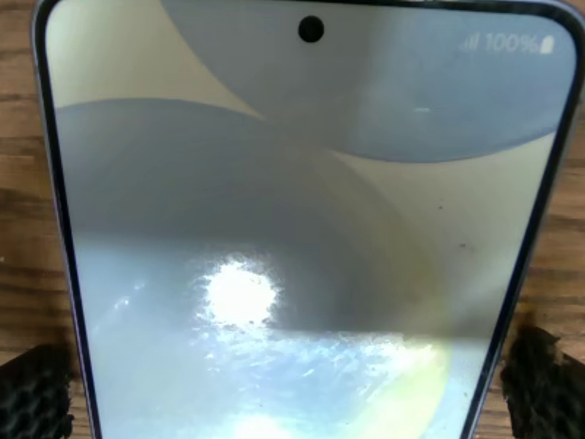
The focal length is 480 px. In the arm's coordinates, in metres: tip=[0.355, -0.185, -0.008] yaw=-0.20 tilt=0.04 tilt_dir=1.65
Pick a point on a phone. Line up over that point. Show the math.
Phone: pixel (302, 203)
Where the gripper would land: (269, 371)
Error right in the image ≈ 0.005 m
Error up in the image ≈ 0.039 m
Image right, in the arm's axes = (cos(yaw), sin(yaw)) = (cos(-0.20), sin(-0.20)) = (0.980, -0.199)
Image up, in the arm's axes = (-sin(yaw), cos(yaw)) = (0.199, 0.980)
Move = error right · image right + error up · image up = 0.005 · (0.980, -0.199) + 0.039 · (0.199, 0.980) = (0.013, 0.037) m
New position = tip + move = (0.355, -0.185) + (0.013, 0.037) = (0.368, -0.148) m
Distance to move = √(0.013² + 0.037²) = 0.039 m
Lined up already (within 0.02 m)? 0.039 ≥ 0.02, so no
